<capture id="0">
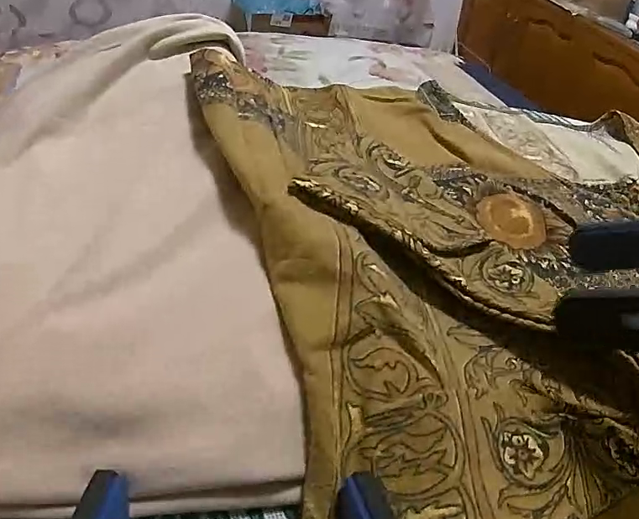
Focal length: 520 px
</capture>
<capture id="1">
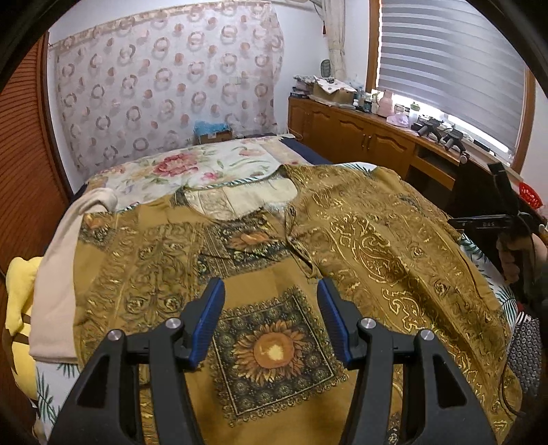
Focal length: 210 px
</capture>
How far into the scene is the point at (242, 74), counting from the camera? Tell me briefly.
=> 160.4 cm.
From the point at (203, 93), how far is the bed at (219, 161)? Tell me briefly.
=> approx 105.1 cm
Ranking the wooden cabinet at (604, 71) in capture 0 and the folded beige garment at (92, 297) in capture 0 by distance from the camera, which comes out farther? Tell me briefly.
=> The wooden cabinet, I'd say.
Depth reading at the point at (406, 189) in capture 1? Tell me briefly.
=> The point at (406, 189) in capture 1 sits about 35.1 cm away.
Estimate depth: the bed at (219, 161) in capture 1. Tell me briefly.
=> It's roughly 110.3 cm from the lens.
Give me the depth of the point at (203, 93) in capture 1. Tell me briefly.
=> Depth: 159.1 cm.
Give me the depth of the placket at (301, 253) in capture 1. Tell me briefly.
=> It's 21.8 cm away.
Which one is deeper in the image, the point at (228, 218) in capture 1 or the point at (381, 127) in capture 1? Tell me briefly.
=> That's the point at (381, 127) in capture 1.
